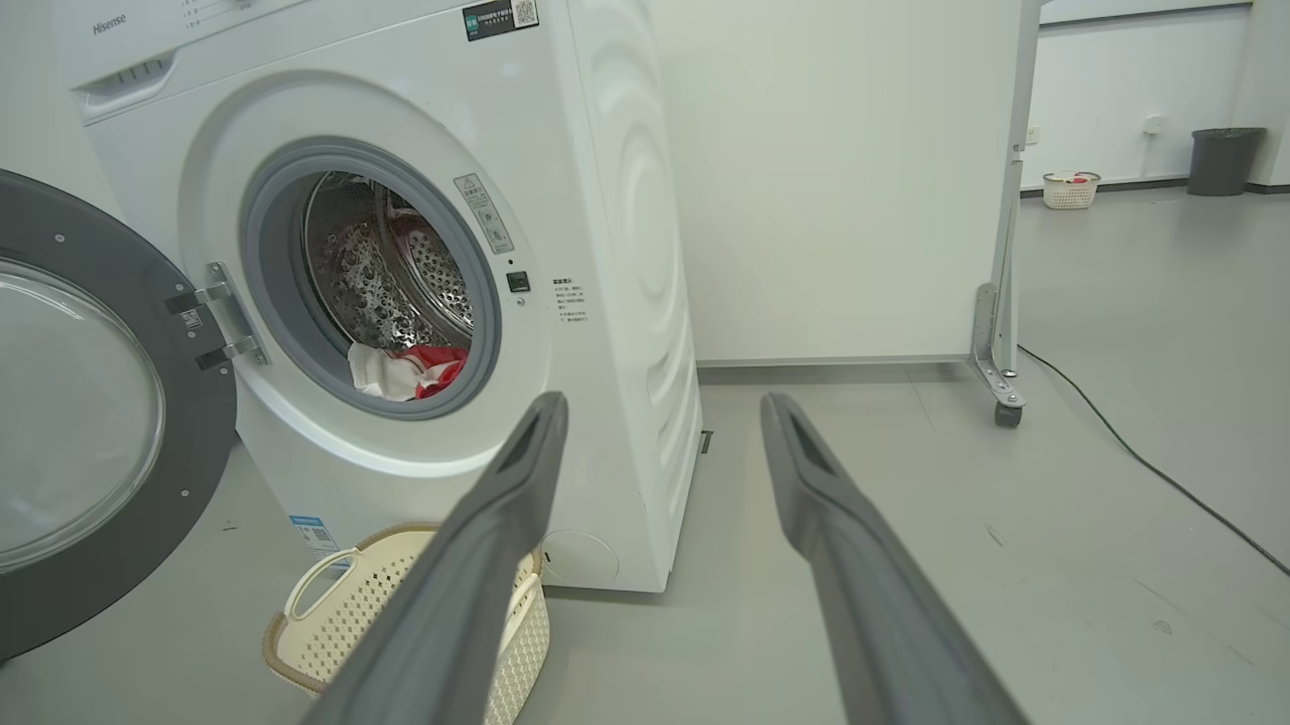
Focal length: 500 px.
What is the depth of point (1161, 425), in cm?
89.0
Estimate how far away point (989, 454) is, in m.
0.894
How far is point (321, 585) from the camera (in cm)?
62.8
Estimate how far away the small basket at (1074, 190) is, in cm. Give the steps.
True size ≈ 25.3 cm
Endpoints: (1044, 190), (1095, 190)
Apparent size = 1095 - 1044 = 51 px
Distance from the camera = focal length · true size / apparent size = 500 · 25.3 / 51 = 248.0 cm
